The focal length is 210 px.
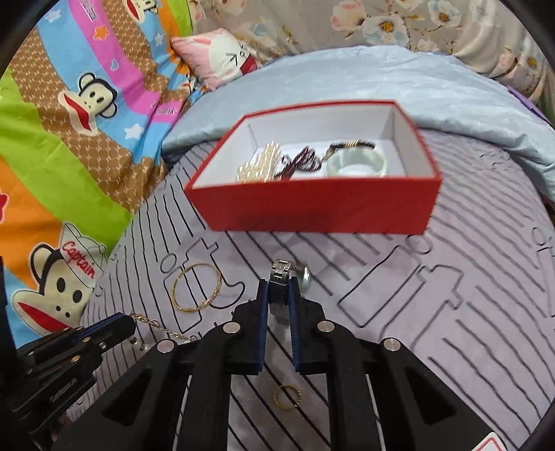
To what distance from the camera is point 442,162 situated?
8.13 inches

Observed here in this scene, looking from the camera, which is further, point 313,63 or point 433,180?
point 313,63

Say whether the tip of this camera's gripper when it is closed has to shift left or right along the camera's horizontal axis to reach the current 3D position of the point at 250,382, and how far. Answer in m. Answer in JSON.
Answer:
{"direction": "left", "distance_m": 0.022}

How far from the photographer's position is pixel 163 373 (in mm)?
51

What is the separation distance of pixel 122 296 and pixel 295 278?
23.8 centimetres

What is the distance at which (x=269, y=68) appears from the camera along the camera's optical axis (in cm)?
73.6

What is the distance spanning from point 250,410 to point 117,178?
514 millimetres

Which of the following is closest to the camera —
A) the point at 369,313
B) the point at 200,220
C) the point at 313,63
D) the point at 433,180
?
the point at 433,180

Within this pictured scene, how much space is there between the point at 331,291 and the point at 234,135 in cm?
23.5

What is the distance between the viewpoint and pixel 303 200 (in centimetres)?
16.8

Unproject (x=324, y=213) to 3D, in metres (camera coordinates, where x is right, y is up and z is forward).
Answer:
(0.038, 0.017, 0.175)

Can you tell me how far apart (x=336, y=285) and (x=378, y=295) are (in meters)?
0.035

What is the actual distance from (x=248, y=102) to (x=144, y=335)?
19.31 inches

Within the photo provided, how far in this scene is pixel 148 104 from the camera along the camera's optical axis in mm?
485

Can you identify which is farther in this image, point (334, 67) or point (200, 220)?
point (334, 67)

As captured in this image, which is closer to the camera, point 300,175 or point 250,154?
point 300,175

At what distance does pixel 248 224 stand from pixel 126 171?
427mm

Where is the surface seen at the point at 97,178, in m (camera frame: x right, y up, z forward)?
(-0.389, 0.119, 0.328)

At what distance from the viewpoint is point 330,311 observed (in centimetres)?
15.2

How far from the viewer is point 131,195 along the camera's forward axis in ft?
1.376

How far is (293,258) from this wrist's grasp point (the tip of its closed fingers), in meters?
0.063

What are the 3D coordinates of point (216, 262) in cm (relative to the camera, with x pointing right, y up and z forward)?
(-6.3, -2.9, 21.2)

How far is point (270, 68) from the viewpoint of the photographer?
2.416 feet

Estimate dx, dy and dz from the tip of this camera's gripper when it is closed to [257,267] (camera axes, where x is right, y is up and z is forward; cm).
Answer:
(-2.0, 0.5, 6.6)

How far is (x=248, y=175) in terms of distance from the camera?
24.3cm

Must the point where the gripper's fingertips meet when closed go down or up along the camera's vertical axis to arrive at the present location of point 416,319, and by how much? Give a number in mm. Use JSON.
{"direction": "down", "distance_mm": 26}

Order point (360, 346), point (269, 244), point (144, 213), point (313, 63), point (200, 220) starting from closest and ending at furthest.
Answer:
point (360, 346) → point (269, 244) → point (200, 220) → point (144, 213) → point (313, 63)
